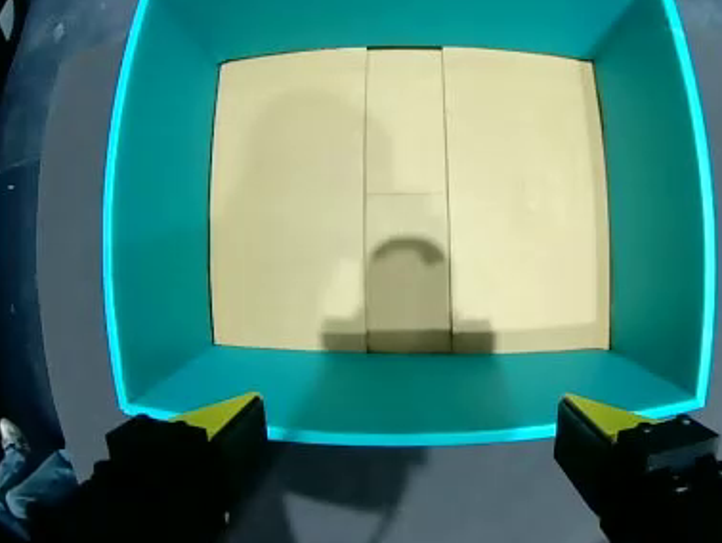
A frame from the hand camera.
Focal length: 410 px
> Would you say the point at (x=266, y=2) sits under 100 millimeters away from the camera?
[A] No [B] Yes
[A] No
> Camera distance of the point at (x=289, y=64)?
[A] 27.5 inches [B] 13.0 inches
[B] 13.0 inches
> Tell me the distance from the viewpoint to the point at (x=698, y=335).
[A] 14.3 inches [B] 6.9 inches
[B] 6.9 inches
